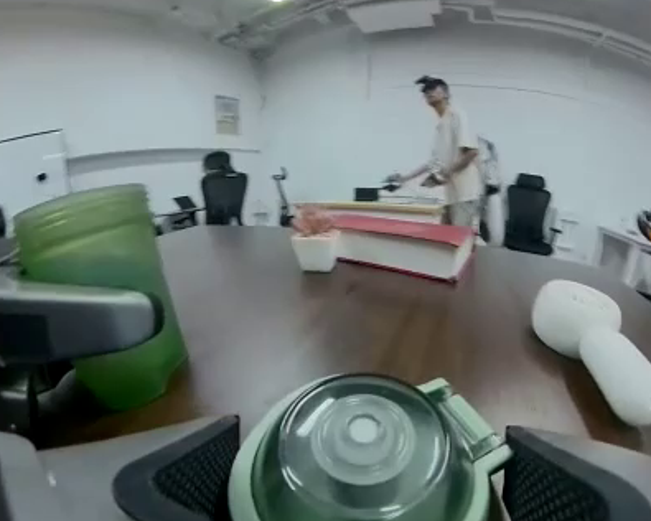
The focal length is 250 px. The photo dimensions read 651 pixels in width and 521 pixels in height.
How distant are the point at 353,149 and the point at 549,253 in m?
2.738

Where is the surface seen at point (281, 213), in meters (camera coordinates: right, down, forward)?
(-0.636, -0.673, 3.629)

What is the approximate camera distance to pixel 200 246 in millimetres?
565

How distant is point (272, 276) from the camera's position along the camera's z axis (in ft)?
1.114

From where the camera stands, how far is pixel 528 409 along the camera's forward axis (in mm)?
97

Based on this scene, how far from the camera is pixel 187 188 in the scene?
318.4 centimetres

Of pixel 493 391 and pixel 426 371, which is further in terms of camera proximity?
pixel 426 371

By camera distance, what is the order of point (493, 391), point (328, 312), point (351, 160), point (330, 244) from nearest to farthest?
point (493, 391), point (328, 312), point (330, 244), point (351, 160)

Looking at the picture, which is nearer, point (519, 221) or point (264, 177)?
point (519, 221)

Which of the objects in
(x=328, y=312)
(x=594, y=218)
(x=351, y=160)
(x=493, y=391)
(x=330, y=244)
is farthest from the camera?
(x=351, y=160)

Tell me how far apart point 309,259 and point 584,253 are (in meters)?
3.562

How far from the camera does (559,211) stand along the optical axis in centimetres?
202.9

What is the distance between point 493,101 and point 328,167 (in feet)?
7.575

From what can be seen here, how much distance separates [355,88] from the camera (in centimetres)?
312.6

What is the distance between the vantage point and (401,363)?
15.4 cm

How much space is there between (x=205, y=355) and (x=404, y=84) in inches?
143.28

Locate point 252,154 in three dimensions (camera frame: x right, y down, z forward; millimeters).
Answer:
(-1186, -1722, 4006)

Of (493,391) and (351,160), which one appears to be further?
(351,160)

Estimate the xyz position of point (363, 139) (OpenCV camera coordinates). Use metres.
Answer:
(0.467, -1.648, 3.268)

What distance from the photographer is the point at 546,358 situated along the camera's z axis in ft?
0.437

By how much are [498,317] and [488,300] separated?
3.6 cm

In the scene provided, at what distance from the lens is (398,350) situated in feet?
0.554

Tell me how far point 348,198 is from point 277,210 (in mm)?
1294
